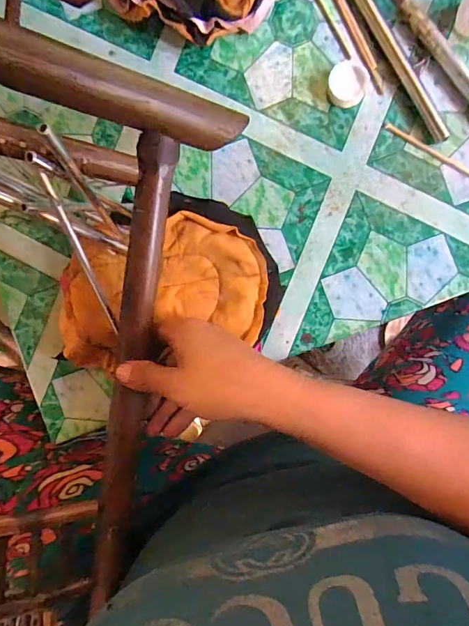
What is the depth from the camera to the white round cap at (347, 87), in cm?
33.8
